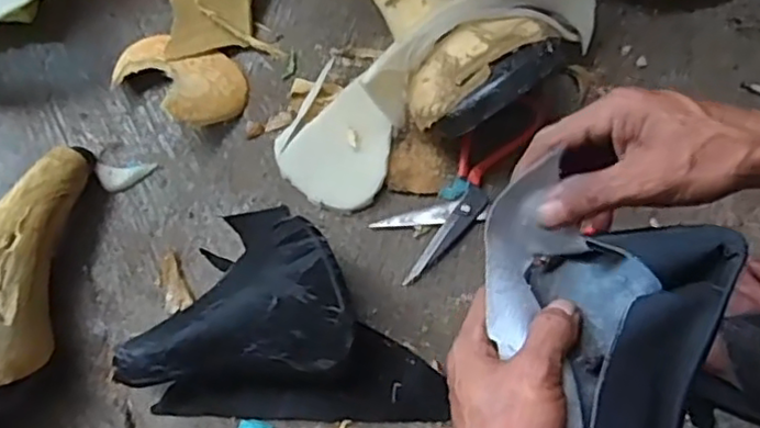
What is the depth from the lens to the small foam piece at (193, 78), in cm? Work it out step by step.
Edges: (116, 61), (245, 105)
Actual span across the view ≈ 12.5 cm
Span in pixels = √((245 − 116)² + (105 − 61)²) = 136 px
Focal length ≈ 700 px
Distance = focal length × actual span ÷ span in pixels = 700 × 12.5 ÷ 136 = 64.3 cm
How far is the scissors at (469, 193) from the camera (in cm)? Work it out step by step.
Edges: (536, 101), (402, 285)
Actual span across the view ≈ 20.5 cm
Span in pixels = √((536 − 402)² + (285 − 101)²) = 228 px
Distance = focal length × actual span ÷ span in pixels = 700 × 20.5 ÷ 228 = 62.9 cm
